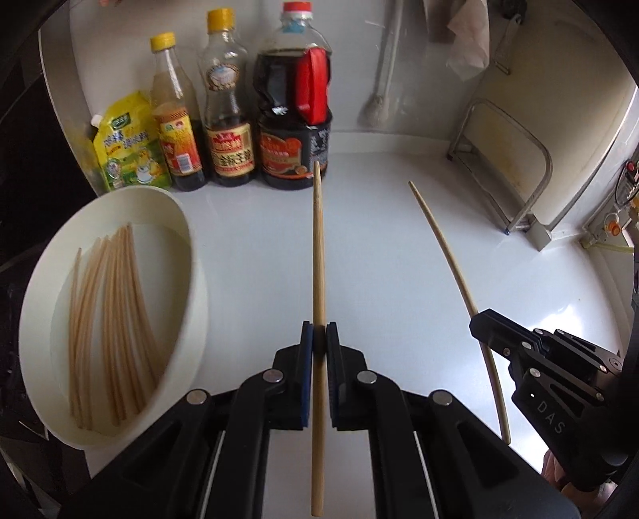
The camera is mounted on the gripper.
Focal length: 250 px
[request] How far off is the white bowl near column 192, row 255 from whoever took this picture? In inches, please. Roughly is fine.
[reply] Estimated at 7in.
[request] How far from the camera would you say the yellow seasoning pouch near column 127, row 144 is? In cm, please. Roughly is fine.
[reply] 26cm, roughly.
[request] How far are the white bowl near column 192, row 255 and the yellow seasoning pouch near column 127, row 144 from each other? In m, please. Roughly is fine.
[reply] Approximately 0.29m.
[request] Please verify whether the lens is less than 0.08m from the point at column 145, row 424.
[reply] no
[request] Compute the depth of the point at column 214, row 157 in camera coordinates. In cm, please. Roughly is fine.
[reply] About 29cm.
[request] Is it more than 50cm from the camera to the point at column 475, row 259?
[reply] no
